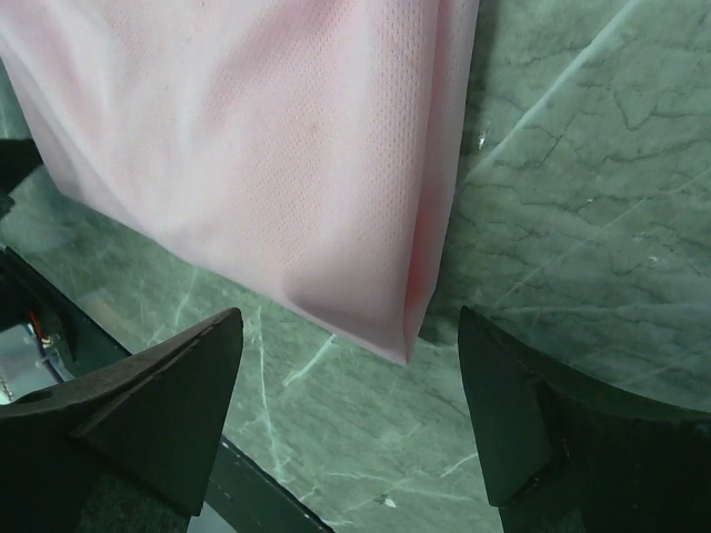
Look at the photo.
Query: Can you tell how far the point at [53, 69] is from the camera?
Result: 7.5 in.
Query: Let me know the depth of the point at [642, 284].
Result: 4.4 in.
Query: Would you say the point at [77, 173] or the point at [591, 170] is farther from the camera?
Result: The point at [77, 173].
